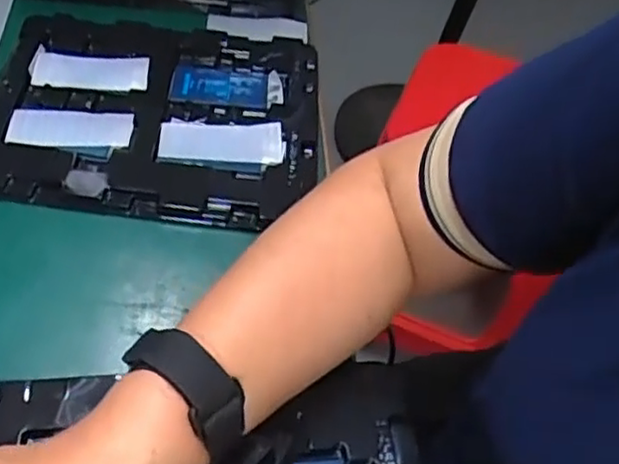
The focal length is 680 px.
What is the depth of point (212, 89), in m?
0.599
